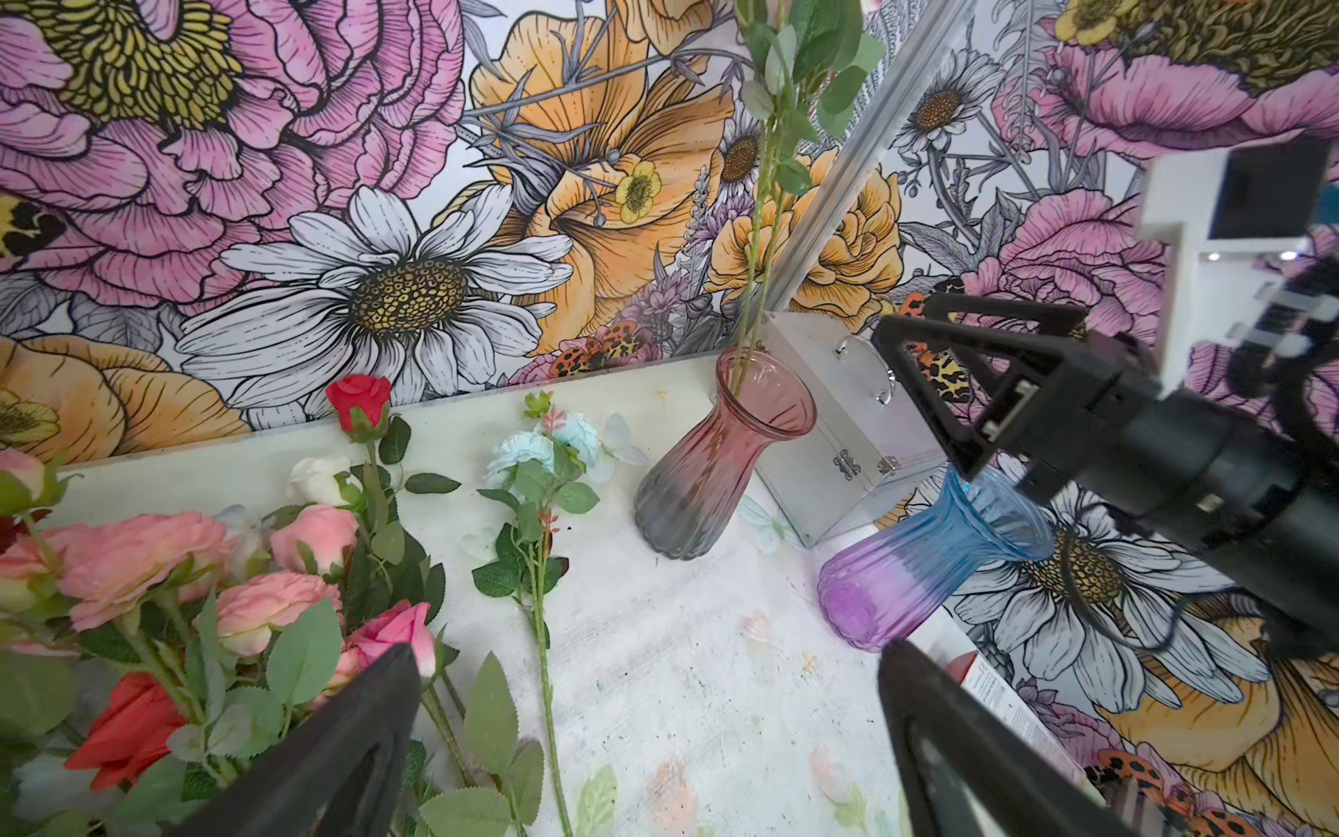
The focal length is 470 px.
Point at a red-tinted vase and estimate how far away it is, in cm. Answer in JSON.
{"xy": [690, 492], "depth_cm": 46.7}
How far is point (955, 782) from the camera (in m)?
0.08
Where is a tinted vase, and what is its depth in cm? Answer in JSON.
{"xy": [886, 582], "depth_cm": 49.3}
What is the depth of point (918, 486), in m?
0.64
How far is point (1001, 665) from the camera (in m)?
0.66
